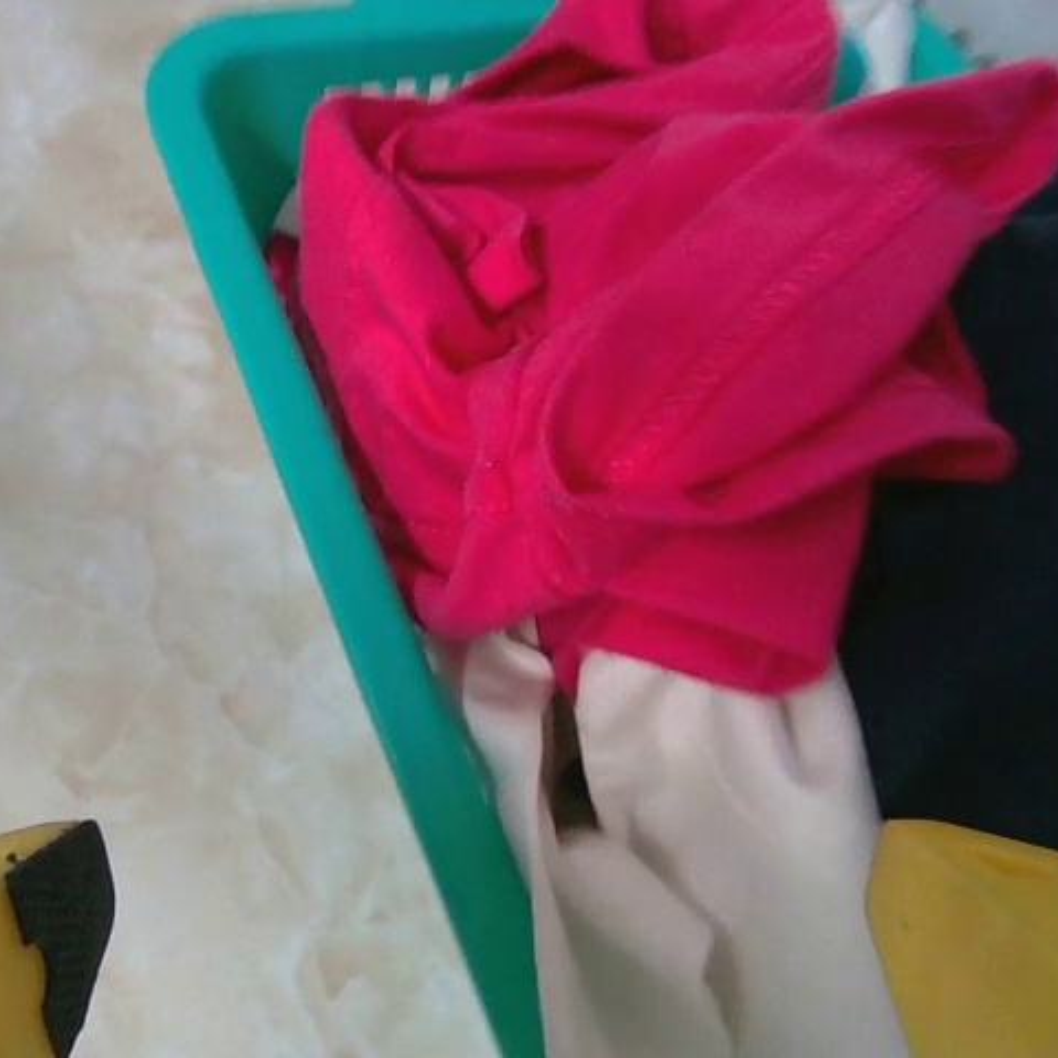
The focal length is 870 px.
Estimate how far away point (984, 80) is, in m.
0.138
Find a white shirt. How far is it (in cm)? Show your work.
Location: (706, 882)
Opposite edges: (523, 867), (879, 820)
Size in pixels = √((879 - 523)² + (867 - 820)²) = 359 px
True size ≈ 5.7 cm
Distance from the camera = focal length · true size / size in pixels = 870 · 5.7 / 359 = 13.8 cm
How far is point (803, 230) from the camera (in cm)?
12.6
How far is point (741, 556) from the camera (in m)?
0.124
